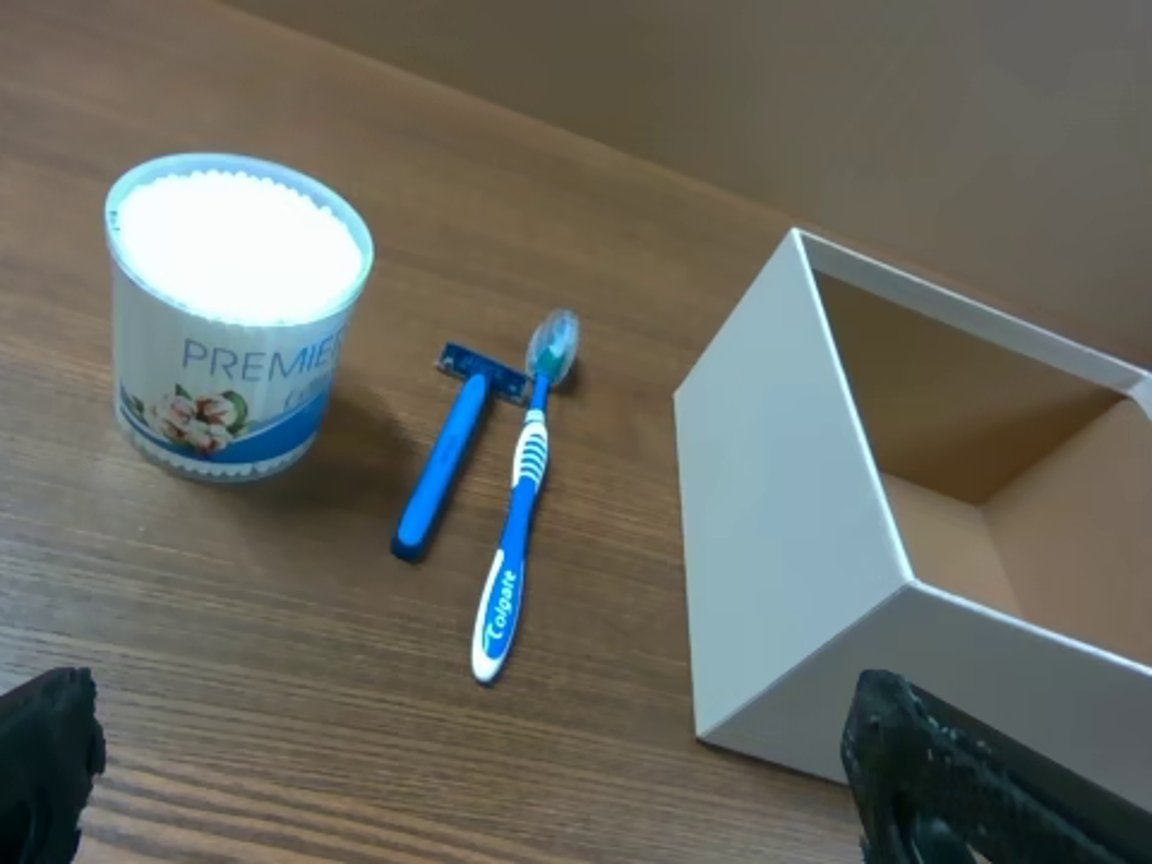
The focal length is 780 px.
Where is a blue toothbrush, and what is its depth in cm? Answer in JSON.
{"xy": [519, 541], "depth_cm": 28.6}
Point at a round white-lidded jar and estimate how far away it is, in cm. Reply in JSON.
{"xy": [238, 313], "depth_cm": 22.1}
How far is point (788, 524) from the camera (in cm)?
25.6
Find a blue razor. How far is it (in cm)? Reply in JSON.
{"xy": [445, 445], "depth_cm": 30.4}
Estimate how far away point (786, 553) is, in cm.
25.2
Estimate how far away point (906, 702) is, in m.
0.083
